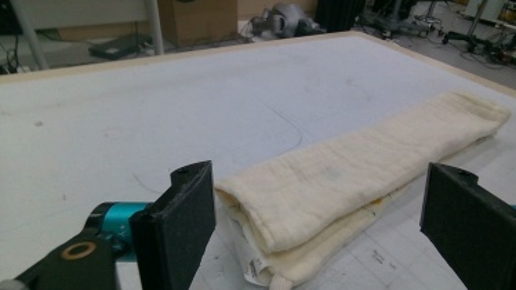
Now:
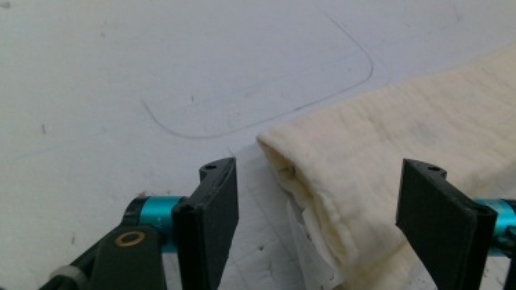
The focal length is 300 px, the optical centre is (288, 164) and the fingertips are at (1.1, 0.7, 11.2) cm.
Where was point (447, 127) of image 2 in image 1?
[347, 167]
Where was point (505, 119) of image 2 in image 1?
[387, 158]
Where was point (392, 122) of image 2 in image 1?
[307, 168]
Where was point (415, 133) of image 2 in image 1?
[325, 173]
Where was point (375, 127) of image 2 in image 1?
[295, 172]
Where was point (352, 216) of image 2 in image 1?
[269, 221]
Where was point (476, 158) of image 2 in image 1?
[364, 183]
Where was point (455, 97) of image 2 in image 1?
[355, 148]
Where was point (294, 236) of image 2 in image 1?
[236, 245]
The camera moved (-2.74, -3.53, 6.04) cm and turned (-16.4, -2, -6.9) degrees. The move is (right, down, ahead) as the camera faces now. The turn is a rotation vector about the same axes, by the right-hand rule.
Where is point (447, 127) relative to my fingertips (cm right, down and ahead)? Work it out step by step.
Match in image 1: (347, 167)
Lens distortion: small
Without the rotation = (347, 167) rotated by (16.4, 2, 6.9) degrees = (365, 87)
Shift in x = 365 − 447 = -82 px
Pixels from centre = 365 − 288 = 77 px
Depth = (focal length × move right − pixels from centre × move ahead) ÷ shift = (300 × (-2.74) − 77 × 6.04) ÷ (-82) = (-822 − 465.08) ÷ (-82) = -1287.08 ÷ (-82) = 15.7 cm
Right of the camera = (x − centre x) × depth ÷ focal length = (447 − 288) × 15.7 ÷ 300 = 8.3 cm
Down from the camera = (y − centre y) × depth ÷ focal length = (127 − 164) × 15.7 ÷ 300 = -1.9 cm
From the fingertips = (right, down, depth) − fingertips = (8.3, -1.9, 15.7) − (1.1, 0.7, 11.2) = (7.2, -2.6, 4.5) cm
Would closing now pinch that exact spot? no
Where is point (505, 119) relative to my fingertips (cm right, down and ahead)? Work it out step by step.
Match in image 1: (387, 158)
Lens distortion: small
Without the rotation = (387, 158) rotated by (16.4, 2, 6.9) degrees = (409, 82)
Shift in x = 409 − 505 = -96 px
Pixels from centre = 409 − 288 = 121 px
Depth = (focal length × move right − pixels from centre × move ahead) ÷ shift = (300 × (-2.74) − 121 × 6.04) ÷ (-96) = (-822 − 730.84) ÷ (-96) = -1552.84 ÷ (-96) = 16.2 cm
Right of the camera ≈ 11.9 cm
Down from the camera ≈ -2.4 cm
From the fingertips = (right, down, depth) − fingertips = (11.9, -2.4, 16.2) − (1.1, 0.7, 11.2) = (10.8, -3.1, 5.0) cm
Would closing now pinch that exact spot? no
